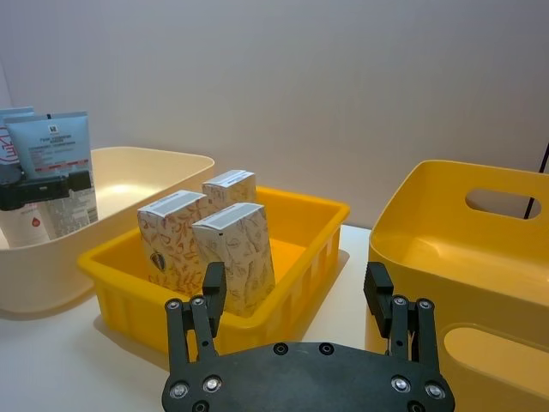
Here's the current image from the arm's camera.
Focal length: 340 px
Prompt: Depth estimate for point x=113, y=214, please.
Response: I'd say 35.3 centimeters.

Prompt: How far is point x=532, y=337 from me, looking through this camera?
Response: The depth is 17.6 centimeters.

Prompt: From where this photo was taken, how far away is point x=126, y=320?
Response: Roughly 28.6 centimeters from the viewpoint.

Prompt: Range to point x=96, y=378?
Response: The camera is 26.3 centimeters from point x=96, y=378.

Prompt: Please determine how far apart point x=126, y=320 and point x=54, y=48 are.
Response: I get 61.0 centimeters.

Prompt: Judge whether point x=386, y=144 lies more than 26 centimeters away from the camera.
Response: yes

